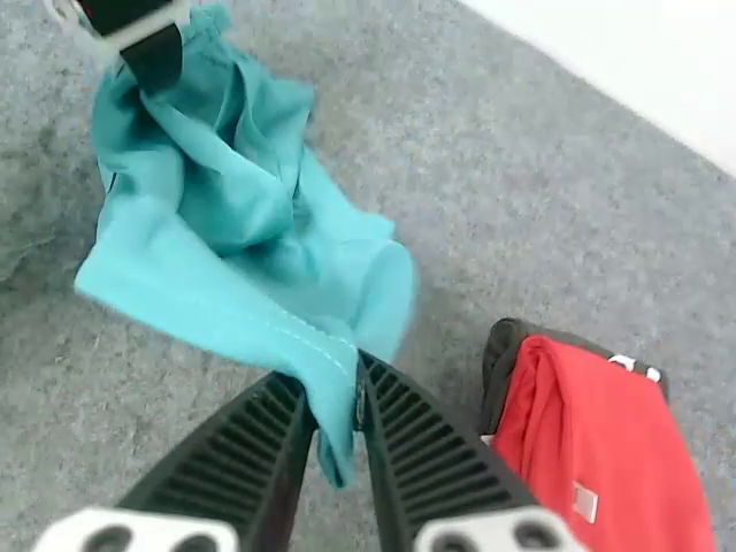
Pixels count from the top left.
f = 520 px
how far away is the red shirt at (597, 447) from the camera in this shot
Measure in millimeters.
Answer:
about 280 mm
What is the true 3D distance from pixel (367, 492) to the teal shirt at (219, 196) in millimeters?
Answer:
about 178 mm
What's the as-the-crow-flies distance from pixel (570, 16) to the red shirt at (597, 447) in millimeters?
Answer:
about 347 mm
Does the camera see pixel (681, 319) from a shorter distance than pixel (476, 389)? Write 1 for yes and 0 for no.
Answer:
0
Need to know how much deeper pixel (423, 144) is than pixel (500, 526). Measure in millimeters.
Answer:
about 305 mm
